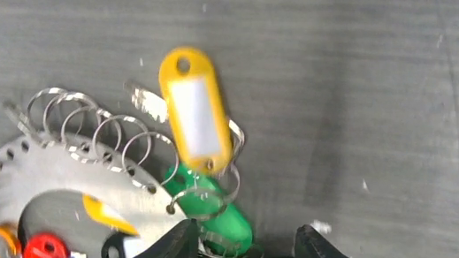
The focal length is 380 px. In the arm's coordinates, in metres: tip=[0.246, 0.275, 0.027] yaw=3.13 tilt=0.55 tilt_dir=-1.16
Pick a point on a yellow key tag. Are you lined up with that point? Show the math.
Yellow key tag: at (198, 120)
Where the gripper would land: (254, 215)
Gap right in the picture: about -0.020 m
Gap up in the picture: about 0.042 m
Picture right, in the arm's axes = (cos(yaw), sin(yaw)) = (cos(3.13), sin(3.13)) = (-1.000, 0.012)
Picture up, in the arm's axes = (-sin(yaw), cos(yaw)) = (-0.012, -1.000)
Move = gap right * picture right + gap up * picture up = -0.020 * (-1.000, 0.012) + 0.042 * (-0.012, -1.000) = (0.019, -0.042) m
New position = tip + move = (0.246, 0.275) + (0.019, -0.042) = (0.265, 0.233) m
Distance to move = sqrt(0.019^2 + (-0.042)^2) = 0.046 m
Lined up (within 0.02 m)? 0.046 >= 0.02, so no
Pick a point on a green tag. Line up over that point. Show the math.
Green tag: at (227, 225)
Where the gripper would land: (254, 215)
Gap right in the picture: about -0.011 m
Gap up in the picture: about -0.004 m
Picture right, in the arm's axes = (cos(yaw), sin(yaw)) = (cos(3.13), sin(3.13)) = (-1.000, 0.012)
Picture up, in the arm's axes = (-sin(yaw), cos(yaw)) = (-0.012, -1.000)
Move = gap right * picture right + gap up * picture up = -0.011 * (-1.000, 0.012) + (-0.004) * (-0.012, -1.000) = (0.011, 0.004) m
New position = tip + move = (0.246, 0.275) + (0.011, 0.004) = (0.257, 0.279) m
Distance to move = sqrt(0.011^2 + 0.004^2) = 0.012 m
Lined up already (within 0.02 m)? 0.012 < 0.02, so yes
